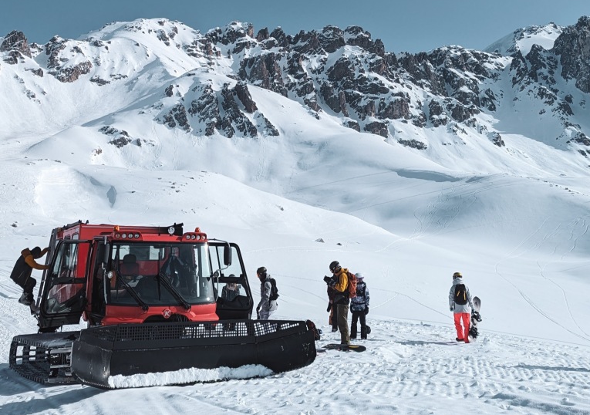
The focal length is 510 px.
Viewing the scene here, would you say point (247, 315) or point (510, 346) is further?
point (510, 346)

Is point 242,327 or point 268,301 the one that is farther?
point 268,301

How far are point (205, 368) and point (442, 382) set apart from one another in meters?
3.09

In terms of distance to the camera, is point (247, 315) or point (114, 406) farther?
point (247, 315)

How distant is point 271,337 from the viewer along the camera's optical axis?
714cm

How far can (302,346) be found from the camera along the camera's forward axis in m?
7.35

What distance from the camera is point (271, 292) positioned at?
11399mm

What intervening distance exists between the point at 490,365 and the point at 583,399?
2.71 m

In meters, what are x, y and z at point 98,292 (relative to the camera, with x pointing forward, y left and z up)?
(6.68, 2.55, -1.11)

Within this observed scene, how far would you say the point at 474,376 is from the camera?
7.18m

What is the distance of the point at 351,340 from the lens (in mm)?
11101

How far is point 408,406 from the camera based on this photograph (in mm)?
5452

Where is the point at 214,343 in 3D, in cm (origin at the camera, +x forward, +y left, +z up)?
(662, 103, -175)

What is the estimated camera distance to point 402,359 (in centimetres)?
883

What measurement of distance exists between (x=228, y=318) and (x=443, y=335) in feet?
22.5

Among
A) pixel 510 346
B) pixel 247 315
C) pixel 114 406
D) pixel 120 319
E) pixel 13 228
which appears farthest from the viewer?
pixel 13 228

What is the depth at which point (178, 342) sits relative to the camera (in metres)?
6.32

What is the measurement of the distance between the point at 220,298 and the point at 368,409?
3.09m

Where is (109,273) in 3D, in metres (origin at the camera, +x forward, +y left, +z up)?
(6.32, 2.28, -0.81)

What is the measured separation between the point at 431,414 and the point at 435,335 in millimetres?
7702

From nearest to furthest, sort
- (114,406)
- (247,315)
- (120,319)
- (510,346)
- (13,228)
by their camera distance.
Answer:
(114,406)
(120,319)
(247,315)
(510,346)
(13,228)

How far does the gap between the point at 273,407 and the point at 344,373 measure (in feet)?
6.93

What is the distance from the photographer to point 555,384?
6.55 metres
